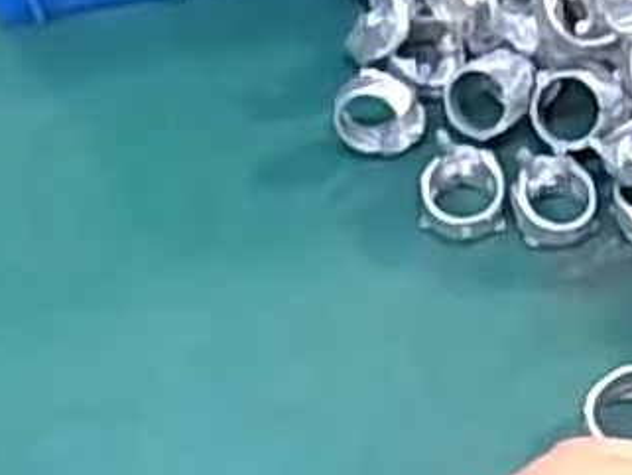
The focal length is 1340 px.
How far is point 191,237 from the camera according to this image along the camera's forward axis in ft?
1.307

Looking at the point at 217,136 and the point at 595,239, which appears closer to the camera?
the point at 595,239

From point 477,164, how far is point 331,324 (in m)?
0.064

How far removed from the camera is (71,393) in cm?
37.2

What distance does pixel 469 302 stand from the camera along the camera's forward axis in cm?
36.7

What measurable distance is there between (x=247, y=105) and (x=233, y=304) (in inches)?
3.00

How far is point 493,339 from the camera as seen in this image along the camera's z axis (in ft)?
1.176

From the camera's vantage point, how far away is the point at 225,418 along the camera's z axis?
359 mm

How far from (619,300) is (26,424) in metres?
0.162

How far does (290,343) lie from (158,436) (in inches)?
1.68

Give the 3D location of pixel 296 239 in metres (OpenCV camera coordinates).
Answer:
(-0.006, 0.001, 0.391)

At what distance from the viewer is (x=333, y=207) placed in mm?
396

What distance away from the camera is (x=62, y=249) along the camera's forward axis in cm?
40.5

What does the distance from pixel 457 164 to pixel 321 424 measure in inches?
3.43

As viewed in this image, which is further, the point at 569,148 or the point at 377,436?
the point at 569,148

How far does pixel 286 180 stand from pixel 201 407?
0.257ft

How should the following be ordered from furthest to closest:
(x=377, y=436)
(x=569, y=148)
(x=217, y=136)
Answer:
(x=217, y=136), (x=569, y=148), (x=377, y=436)

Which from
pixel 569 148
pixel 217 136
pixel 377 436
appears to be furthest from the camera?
pixel 217 136

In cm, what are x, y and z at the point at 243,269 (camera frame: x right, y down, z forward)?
(-2.1, 0.9, 38.9)

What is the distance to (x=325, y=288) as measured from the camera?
0.380 m

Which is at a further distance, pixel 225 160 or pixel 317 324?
pixel 225 160

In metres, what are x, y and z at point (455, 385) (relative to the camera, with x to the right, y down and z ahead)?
(0.037, 0.039, 0.352)

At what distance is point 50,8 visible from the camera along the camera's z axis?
46.1cm
